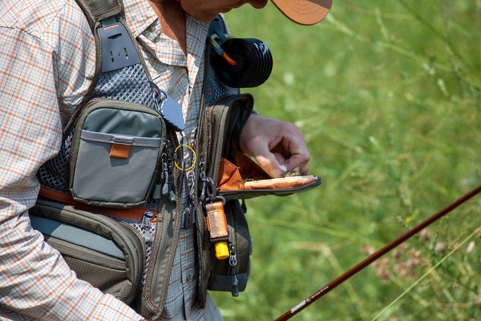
> The gray plastic strap clip width? Round it.
0.04 metres
> Can you estimate how wide the vest pocket at (115, 154) actually is? Round it.
0.15 metres
> Need the gray plastic strap clip's length. Round it.
0.07 metres
> As seen in the photo, which lies farther from the camera: the vest pocket at (115, 154) or the tippet spool holder?
the tippet spool holder
> How far is the gray plastic strap clip at (116, 46) from the vest pocket at (115, 154)? Round it.
0.15 metres
